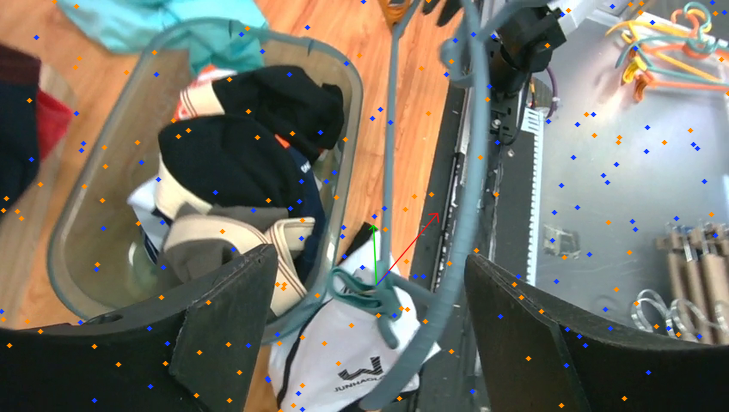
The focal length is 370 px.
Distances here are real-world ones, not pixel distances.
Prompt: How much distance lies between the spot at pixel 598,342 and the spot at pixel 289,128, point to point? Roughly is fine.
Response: around 388 millimetres

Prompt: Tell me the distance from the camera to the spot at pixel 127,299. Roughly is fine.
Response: around 363 millimetres

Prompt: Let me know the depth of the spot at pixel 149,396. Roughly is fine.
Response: around 67 millimetres

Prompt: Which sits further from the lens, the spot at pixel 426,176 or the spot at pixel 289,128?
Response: the spot at pixel 426,176

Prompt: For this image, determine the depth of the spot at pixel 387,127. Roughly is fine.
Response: around 524 millimetres

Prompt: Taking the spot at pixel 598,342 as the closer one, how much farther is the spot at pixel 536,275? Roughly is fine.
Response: around 425 millimetres

